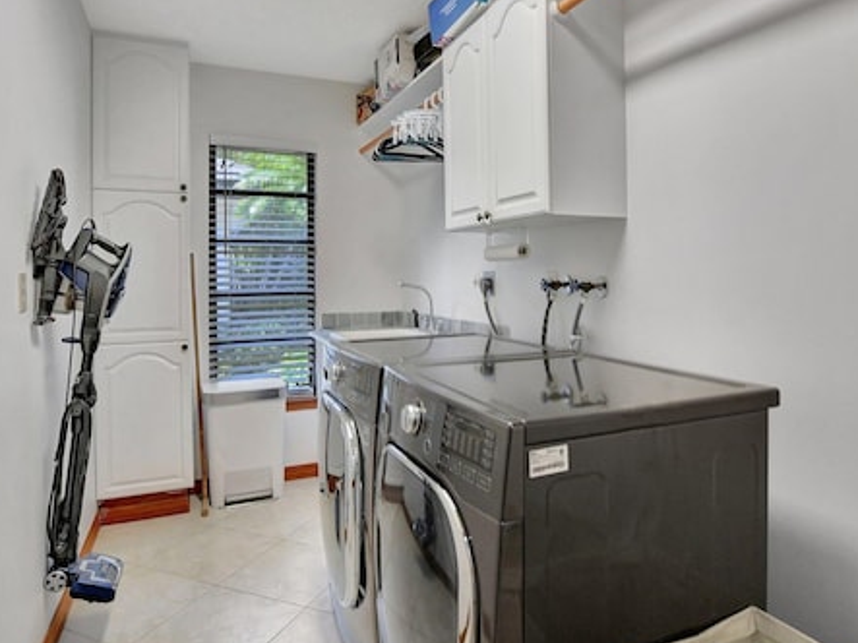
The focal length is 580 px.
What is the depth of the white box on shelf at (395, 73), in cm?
310.5
